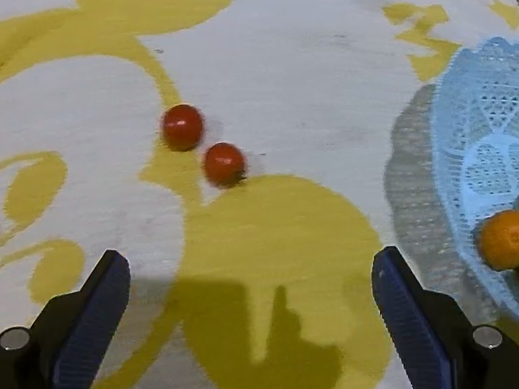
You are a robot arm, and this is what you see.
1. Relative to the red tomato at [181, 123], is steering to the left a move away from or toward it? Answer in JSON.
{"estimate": "toward"}
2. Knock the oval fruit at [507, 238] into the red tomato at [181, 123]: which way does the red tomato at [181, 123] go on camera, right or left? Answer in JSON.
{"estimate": "left"}
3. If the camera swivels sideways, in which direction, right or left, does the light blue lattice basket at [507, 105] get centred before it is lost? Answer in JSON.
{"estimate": "right"}
